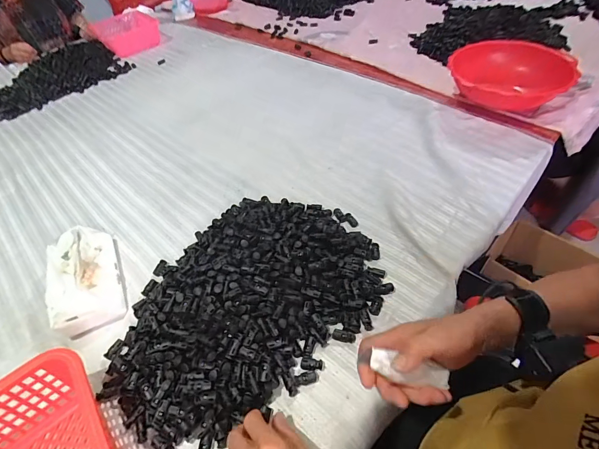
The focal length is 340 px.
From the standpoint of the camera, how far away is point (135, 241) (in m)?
0.59

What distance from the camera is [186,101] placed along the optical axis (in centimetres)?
85.7

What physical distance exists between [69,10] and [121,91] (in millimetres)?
746

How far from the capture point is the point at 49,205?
2.247ft

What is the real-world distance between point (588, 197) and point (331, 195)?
80.6 centimetres

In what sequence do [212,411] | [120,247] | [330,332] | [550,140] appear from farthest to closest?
[550,140], [120,247], [330,332], [212,411]

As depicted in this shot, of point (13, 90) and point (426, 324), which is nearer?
point (426, 324)

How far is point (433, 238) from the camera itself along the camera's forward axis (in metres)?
0.53

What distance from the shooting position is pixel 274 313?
1.424 ft

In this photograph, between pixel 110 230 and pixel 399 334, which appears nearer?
pixel 399 334

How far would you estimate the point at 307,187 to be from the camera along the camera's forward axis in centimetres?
63.2

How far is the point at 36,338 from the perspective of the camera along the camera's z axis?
1.628ft

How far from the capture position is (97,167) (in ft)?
2.46

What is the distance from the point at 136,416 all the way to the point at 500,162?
705mm

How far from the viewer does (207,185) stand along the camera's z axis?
664 mm

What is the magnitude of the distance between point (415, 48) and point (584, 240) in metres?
0.80

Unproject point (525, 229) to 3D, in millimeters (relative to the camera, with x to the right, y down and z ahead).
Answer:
(633, 14, 930)

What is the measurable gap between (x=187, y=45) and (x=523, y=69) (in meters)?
1.03

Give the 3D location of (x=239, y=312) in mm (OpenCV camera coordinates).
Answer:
(-76, 112, 437)

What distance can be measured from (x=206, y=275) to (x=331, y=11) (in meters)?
1.20

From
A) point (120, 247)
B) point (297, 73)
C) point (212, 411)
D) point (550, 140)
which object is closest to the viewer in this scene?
point (212, 411)

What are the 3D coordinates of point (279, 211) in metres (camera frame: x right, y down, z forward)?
(-0.033, -0.021, 0.565)

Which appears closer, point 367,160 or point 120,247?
point 120,247
